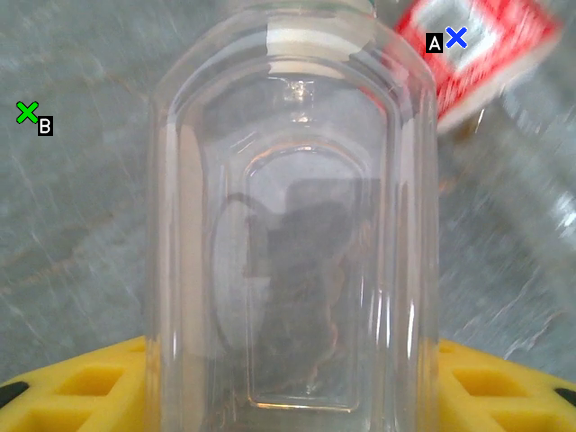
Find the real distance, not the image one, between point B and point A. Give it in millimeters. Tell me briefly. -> Best guess: 208 millimeters.
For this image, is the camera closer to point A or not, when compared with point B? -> Yep.
